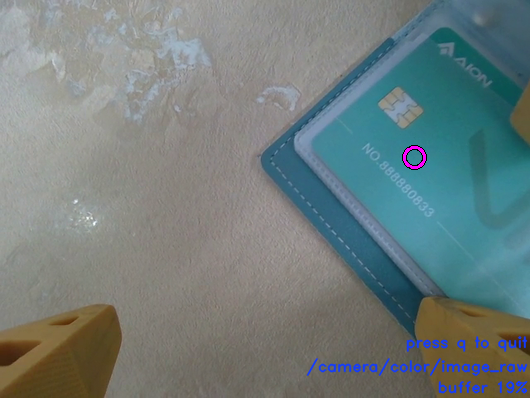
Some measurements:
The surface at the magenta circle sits 2.5 in from the gripper's fingertips.
